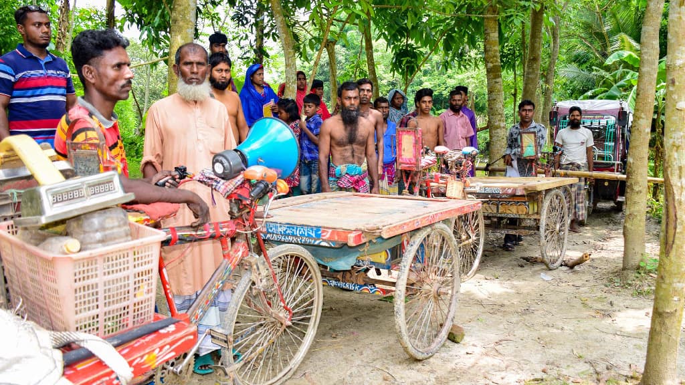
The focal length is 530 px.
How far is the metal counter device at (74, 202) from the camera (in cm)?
167.9
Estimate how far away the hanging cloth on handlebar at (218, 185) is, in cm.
259.6
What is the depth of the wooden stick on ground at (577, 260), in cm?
609.4
